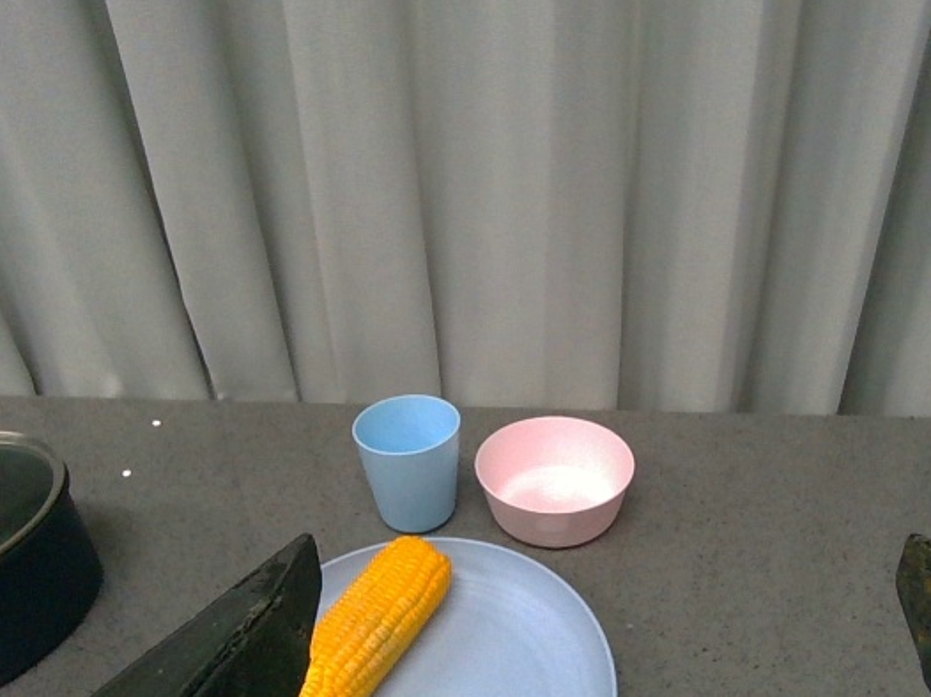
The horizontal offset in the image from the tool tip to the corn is 4.1 inches left.
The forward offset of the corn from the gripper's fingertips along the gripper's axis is 7.4 inches.
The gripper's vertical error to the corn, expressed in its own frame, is 9.3 inches down.
